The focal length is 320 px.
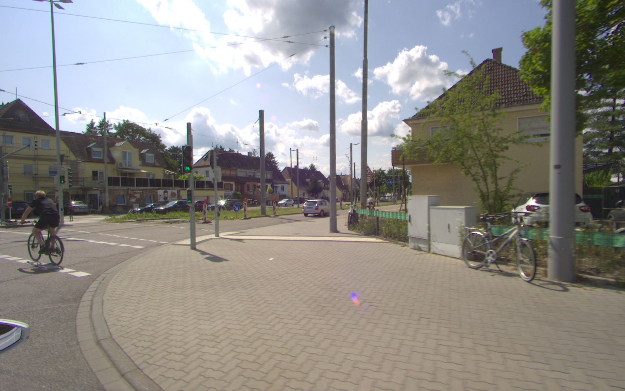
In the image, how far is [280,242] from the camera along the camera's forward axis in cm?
1093

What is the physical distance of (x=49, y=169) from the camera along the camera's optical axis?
37.2m

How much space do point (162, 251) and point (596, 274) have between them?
33.2 feet

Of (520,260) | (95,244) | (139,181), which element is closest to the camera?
(520,260)

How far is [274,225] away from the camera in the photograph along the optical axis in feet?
61.9

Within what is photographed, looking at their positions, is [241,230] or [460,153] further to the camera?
[241,230]

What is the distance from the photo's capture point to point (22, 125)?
3528cm

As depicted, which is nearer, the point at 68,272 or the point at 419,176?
the point at 68,272

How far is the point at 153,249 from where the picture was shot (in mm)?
10264

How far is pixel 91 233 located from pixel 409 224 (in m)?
14.0

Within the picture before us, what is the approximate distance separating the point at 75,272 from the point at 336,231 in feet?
29.5

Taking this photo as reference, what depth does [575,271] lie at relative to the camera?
496 cm

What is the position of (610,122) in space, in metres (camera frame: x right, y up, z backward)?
(33.96, 8.61, -36.42)

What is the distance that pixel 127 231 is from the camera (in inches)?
611

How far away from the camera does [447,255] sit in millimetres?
7438

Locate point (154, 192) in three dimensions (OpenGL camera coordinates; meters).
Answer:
(-21.07, 1.10, -42.54)

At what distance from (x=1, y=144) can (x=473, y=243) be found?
45809 mm

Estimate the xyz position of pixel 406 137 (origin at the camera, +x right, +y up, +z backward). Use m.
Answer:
(2.75, 1.83, -9.41)

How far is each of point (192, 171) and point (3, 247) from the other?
22.1 ft

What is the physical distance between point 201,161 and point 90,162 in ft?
76.3

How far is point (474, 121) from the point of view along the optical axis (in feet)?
26.3

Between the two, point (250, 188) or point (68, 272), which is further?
point (250, 188)

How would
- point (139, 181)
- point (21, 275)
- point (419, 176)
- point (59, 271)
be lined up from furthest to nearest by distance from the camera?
point (139, 181) > point (419, 176) > point (59, 271) > point (21, 275)
